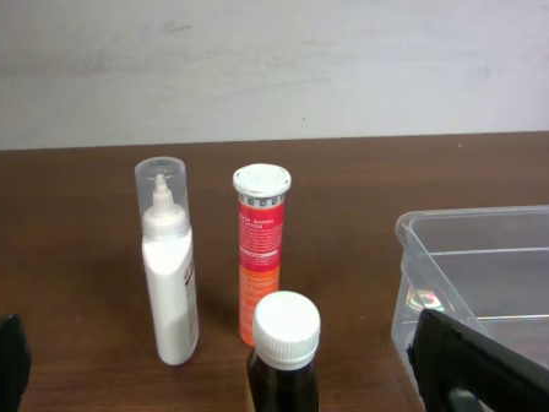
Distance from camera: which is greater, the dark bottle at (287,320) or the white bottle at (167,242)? white bottle
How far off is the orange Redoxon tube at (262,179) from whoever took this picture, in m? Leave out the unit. 0.24
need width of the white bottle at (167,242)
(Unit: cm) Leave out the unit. 3
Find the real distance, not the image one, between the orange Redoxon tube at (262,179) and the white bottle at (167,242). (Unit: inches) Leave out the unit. 3
